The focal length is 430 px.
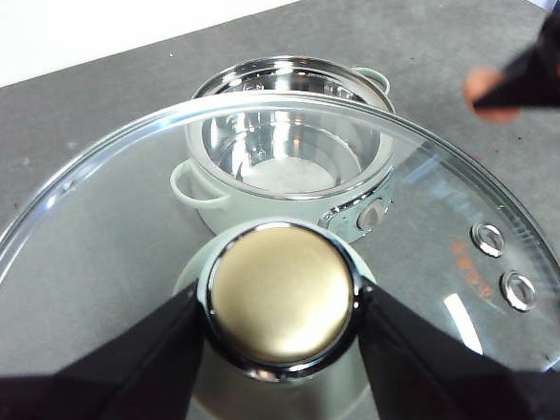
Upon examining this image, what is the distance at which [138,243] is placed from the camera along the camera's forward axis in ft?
1.759

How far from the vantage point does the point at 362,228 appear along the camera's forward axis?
464mm

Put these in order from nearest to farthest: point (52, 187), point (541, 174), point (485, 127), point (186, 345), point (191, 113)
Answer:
point (186, 345), point (52, 187), point (191, 113), point (541, 174), point (485, 127)

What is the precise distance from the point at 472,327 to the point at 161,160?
45.2 cm

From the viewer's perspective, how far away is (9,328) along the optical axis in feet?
1.535

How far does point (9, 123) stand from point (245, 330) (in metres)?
0.714

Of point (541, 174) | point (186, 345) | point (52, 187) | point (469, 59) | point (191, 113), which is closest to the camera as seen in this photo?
point (186, 345)

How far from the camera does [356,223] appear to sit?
453 millimetres

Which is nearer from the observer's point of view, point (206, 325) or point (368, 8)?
point (206, 325)

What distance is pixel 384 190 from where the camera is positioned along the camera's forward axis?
0.456m

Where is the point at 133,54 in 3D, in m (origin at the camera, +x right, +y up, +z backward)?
(-0.264, 0.281, -0.783)

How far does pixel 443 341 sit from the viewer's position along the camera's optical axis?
9.1 cm

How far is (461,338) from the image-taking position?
0.463 m

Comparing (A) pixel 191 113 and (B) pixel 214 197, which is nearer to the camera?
(A) pixel 191 113

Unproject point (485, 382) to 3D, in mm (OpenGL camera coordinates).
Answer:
(30, -25, -64)

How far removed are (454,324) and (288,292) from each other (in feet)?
1.406

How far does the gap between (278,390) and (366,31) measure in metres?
0.847

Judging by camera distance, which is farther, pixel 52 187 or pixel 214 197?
pixel 214 197

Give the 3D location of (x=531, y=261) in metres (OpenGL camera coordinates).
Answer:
(0.103, -0.021, -0.179)

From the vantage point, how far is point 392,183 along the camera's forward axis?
47.5 cm

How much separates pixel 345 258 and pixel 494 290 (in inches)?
18.04

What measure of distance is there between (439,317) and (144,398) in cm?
45.2

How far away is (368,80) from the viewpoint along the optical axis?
1.725ft
